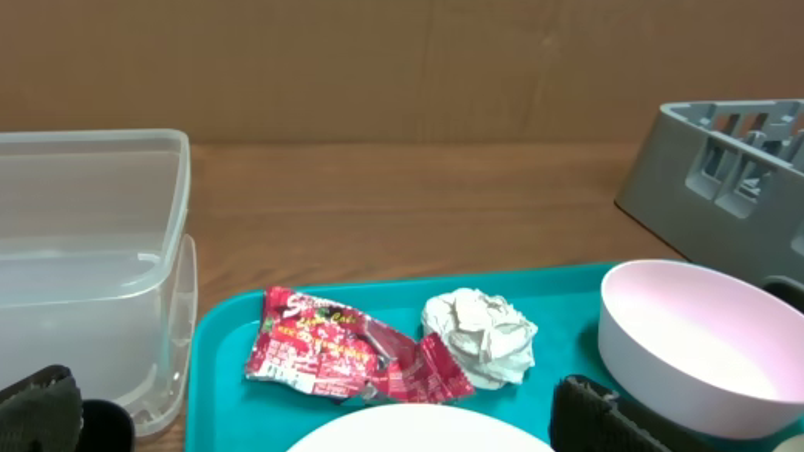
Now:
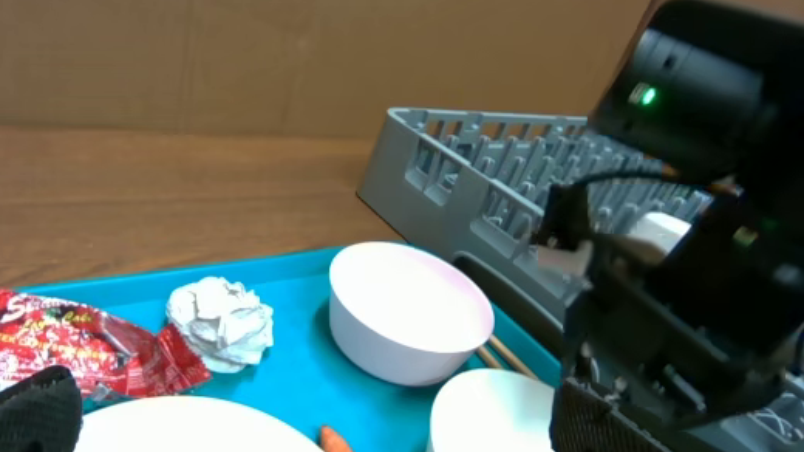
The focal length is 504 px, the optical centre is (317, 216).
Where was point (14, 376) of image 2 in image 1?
[293, 366]
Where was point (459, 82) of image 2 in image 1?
[756, 65]
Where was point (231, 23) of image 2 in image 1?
[470, 30]
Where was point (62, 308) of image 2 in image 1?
[331, 309]
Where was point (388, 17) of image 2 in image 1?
out of view
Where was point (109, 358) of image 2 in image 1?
[371, 359]
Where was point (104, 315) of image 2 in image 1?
[367, 318]
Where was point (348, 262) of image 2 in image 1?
[624, 282]
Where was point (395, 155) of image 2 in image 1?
[671, 158]
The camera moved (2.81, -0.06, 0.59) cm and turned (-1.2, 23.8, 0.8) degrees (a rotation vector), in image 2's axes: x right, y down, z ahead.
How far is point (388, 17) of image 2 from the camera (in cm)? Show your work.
In image 1: out of view, so can't triangulate
Depth by eye ≈ 66.8 cm
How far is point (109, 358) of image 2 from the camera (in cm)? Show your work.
In image 1: (371, 359)
Lens distortion: small
Without the rotation = (371, 359) rotated by (1.2, -23.8, -0.8) degrees = (159, 354)
Shift in x = 159 − 109 = 50 px
Pixels from centre = 159 − 317 = -158 px
Depth = (focal length × move right − pixels from centre × move ahead) / shift = (504 × 2.81 − (-158) × 0.59) / 50 = (1416.24 − (-93.22)) / 50 = 1509.46 / 50 = 30.2 cm
